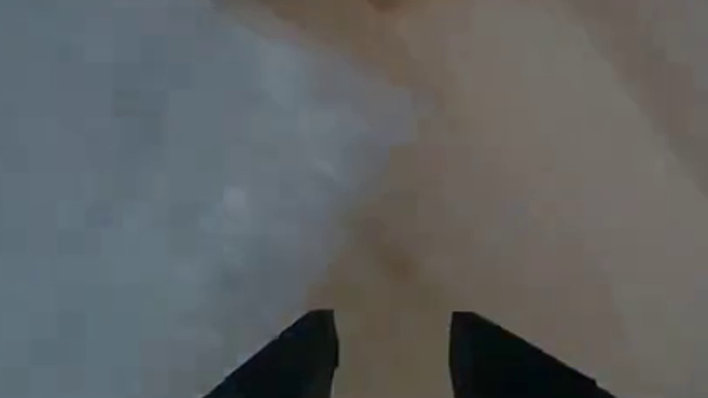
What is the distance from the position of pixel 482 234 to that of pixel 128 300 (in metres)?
0.105

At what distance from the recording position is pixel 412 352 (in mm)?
157

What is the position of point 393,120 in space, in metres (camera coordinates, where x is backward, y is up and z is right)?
(-0.166, 0.023, 0.011)

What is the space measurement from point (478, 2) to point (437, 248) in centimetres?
7.3

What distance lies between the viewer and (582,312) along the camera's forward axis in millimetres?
157

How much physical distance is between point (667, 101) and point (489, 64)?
51 mm

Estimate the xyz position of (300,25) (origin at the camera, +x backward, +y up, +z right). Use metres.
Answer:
(-0.170, 0.051, -0.016)

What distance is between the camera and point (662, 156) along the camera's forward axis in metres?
0.162

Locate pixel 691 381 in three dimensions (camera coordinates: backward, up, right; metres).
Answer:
(-0.154, -0.051, 0.093)

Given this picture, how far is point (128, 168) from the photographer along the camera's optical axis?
0.167 m

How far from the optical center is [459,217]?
162 millimetres

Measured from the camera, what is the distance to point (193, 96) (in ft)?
0.555

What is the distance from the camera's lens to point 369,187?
0.538ft

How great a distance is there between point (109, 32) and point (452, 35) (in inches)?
4.07

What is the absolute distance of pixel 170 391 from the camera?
157 mm

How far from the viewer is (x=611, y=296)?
15.7 centimetres

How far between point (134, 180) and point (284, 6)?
0.227 ft

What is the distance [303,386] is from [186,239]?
104 mm
